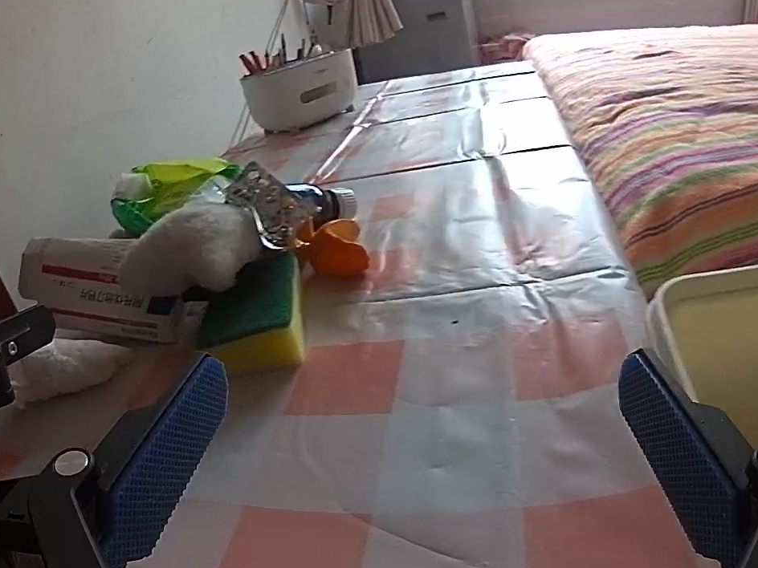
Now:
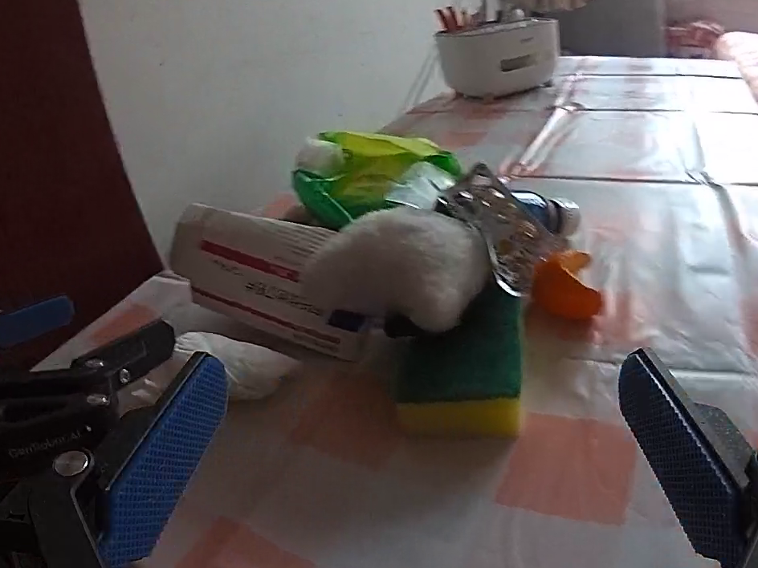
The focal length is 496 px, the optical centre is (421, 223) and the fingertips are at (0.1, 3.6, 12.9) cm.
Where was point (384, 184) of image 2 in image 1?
[184, 197]
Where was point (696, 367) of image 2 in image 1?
[456, 288]
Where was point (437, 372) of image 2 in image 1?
[225, 322]
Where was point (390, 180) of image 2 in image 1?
[189, 194]
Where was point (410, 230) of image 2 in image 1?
[192, 216]
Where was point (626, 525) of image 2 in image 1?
[395, 411]
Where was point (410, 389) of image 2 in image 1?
[205, 338]
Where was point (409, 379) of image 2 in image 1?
[204, 332]
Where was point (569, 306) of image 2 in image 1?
[341, 264]
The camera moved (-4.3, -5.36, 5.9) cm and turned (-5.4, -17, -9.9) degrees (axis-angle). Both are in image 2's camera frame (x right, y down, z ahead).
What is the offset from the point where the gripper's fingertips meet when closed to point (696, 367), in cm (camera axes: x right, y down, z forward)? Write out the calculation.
Same point in image 1: (456, 288)
Lens distortion: too large to triangulate
Estimated depth ≈ 22.7 cm
Right of the camera ≈ 14.7 cm
Down from the camera ≈ 7.7 cm
Offset = (right, down, depth) − fingertips = (14.7, 7.7, 22.7) − (0.1, 3.6, 12.9) = (14.6, 4.1, 9.8) cm
Is that point where the fingertips would close? no
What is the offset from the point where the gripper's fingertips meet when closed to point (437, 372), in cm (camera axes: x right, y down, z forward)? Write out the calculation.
Same point in image 1: (225, 322)
Lens distortion: noticeable, but triangulation still works here
With the camera's turn undone = (225, 322) rotated by (5.4, 17, 9.9) degrees = (373, 249)
Shift in y = 249 − 372 = -123 px
Pixels from centre = 249 − 223 = 26 px
Depth = (focal length × move down − pixels from centre × move ahead) ÷ shift = (496 × (-5.36) − 26 × 5.9) ÷ (-123) = (-2658.56 − 153.4) ÷ (-123) = -2811.96 ÷ (-123) = 22.9 cm
Right of the camera ≈ 0.8 cm
Down from the camera ≈ 7.1 cm
Offset = (right, down, depth) − fingertips = (0.8, 7.1, 22.9) − (0.1, 3.6, 12.9) = (0.7, 3.5, 10.0) cm
Is that point where the fingertips would close? no
